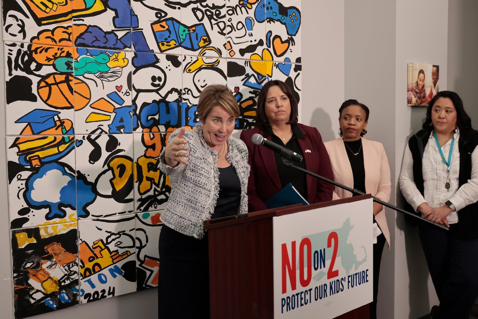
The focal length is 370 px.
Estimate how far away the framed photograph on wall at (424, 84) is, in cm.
319.7
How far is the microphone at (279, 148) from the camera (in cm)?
164.5
